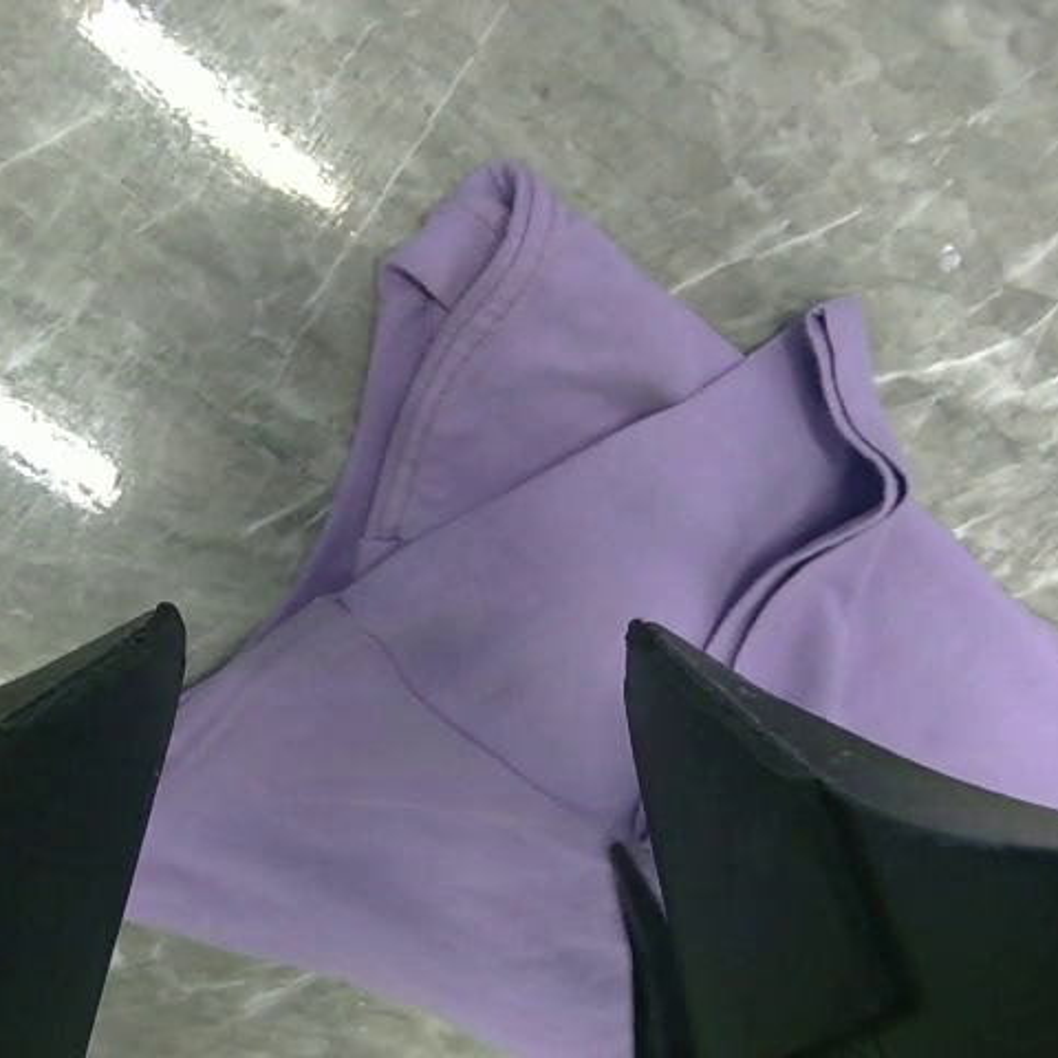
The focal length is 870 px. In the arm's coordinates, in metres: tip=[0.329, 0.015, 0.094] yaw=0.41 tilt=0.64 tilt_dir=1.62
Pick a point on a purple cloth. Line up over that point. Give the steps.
Purple cloth: pixel (397, 792)
Spot straight below the gripper: (336, 515)
Error right in the image ≈ 0.016 m
Error up in the image ≈ -0.088 m
Image right, in the arm's axes = (cos(yaw), sin(yaw)) = (cos(0.41), sin(0.41)) = (0.917, 0.399)
Image up, in the arm's axes = (-sin(yaw), cos(yaw)) = (-0.399, 0.917)
Move = error right × image right + error up × image up = 0.016 × (0.917, 0.399) + (-0.088) × (-0.399, 0.917) = (0.050, -0.074) m
Target = tip + move = (0.329, 0.015) + (0.050, -0.074) = (0.379, -0.059) m
Distance to move = √(0.050² + (-0.074)²) = 0.089 m
Already lined up (within 0.02 m)? 0.089 ≥ 0.02, so no
